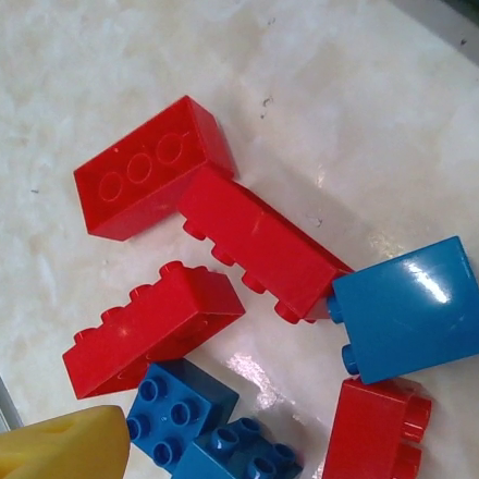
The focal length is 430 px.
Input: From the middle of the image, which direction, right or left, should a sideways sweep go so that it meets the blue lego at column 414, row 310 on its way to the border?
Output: right
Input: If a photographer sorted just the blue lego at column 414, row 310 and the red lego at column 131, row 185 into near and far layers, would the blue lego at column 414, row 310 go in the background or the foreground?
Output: the foreground
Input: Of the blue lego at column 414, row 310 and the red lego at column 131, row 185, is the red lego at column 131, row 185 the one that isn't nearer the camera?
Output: yes
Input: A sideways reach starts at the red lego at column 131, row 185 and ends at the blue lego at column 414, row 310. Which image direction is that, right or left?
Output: right
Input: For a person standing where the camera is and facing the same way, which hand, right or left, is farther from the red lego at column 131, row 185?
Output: right
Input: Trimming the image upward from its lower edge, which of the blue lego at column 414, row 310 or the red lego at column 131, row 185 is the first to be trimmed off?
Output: the blue lego
